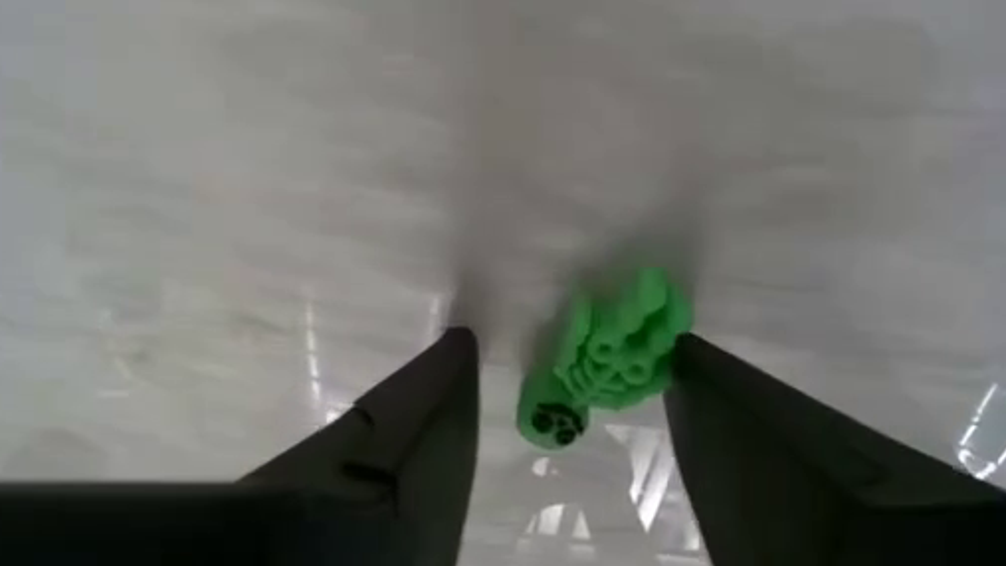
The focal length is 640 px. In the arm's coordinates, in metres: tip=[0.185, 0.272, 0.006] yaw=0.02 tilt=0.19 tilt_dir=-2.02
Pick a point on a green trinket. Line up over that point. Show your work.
Green trinket: pixel (603, 357)
Going straight down, the gripper lands at: (572, 355)
Gap right in the image ≈ 0.004 m
Gap up in the image ≈ 0.007 m
Image right, in the arm's axes = (cos(yaw), sin(yaw)) = (cos(0.02), sin(0.02)) = (1.000, 0.020)
Image up, in the arm's axes = (-sin(yaw), cos(yaw)) = (-0.020, 1.000)
Move = gap right × image right + gap up × image up = 0.004 × (1.000, 0.020) + 0.007 × (-0.020, 1.000) = (0.004, 0.007) m
New position = tip + move = (0.185, 0.272) + (0.004, 0.007) = (0.189, 0.279) m
Distance to move = √(0.004² + 0.007²) = 0.008 m
Lined up before the move (within 0.02 m)? 0.008 < 0.02, so yes
